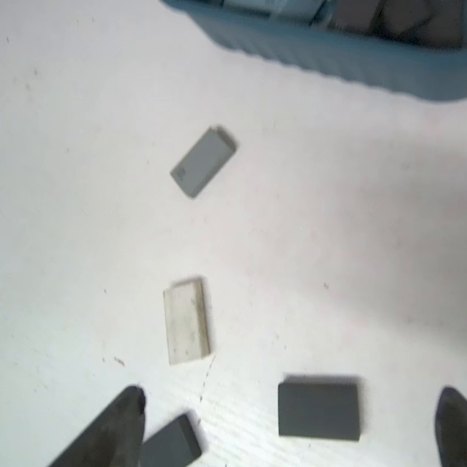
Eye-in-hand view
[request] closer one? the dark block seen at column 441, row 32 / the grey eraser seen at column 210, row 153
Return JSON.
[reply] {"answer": "dark block"}
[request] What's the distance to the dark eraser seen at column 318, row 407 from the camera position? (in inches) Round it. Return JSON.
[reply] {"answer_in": 8}
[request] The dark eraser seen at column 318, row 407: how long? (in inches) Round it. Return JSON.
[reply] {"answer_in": 2}
